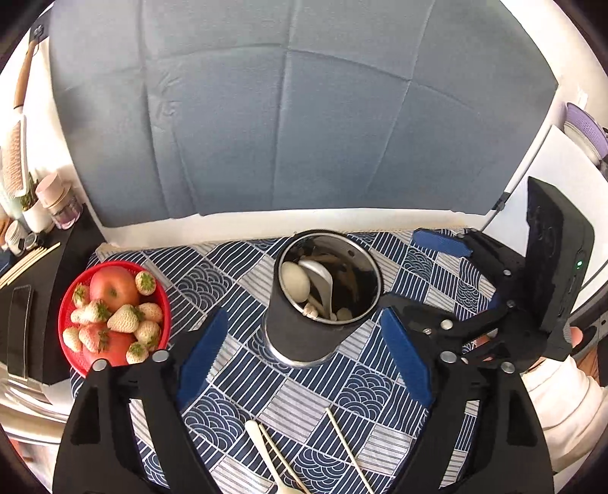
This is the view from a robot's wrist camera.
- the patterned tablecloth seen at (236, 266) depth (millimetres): 376
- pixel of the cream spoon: (295, 283)
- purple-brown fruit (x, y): not found
